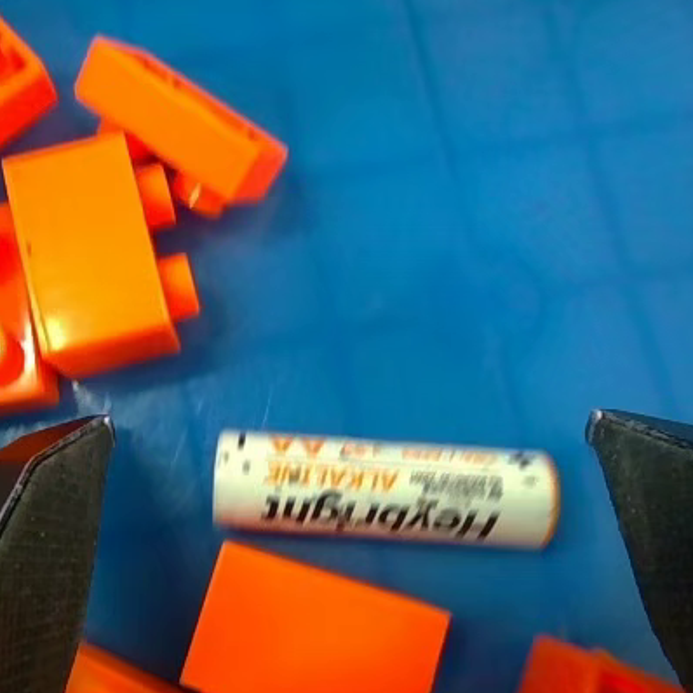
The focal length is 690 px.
What's the battery's width? Answer: From the image, the width of the battery is estimated at 1.5 cm.
Tell me the distance from the camera to the battery. Answer: The battery appears at a camera distance of 10.3 cm.
What's the overall length of the battery? Answer: The estimate for the length of the battery is 5.3 cm.
